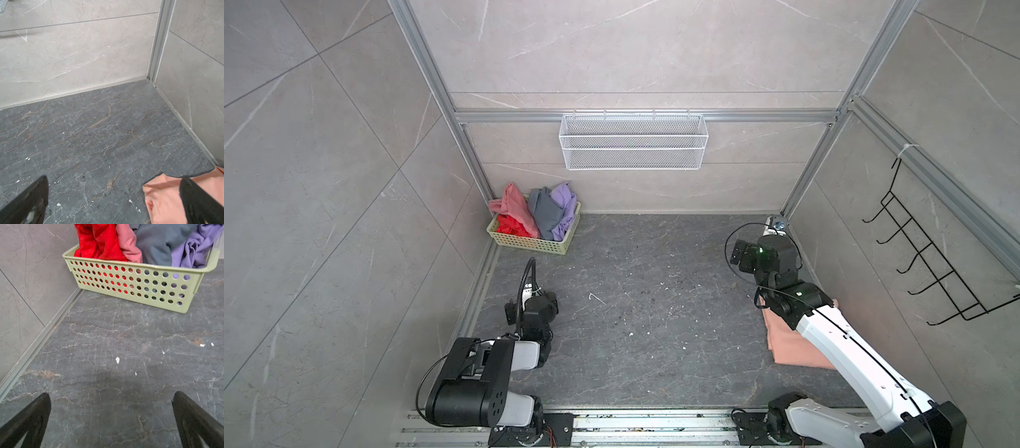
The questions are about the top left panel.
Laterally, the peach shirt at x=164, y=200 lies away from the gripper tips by 4 in to the right.
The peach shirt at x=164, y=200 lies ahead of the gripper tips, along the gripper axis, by 4 in.
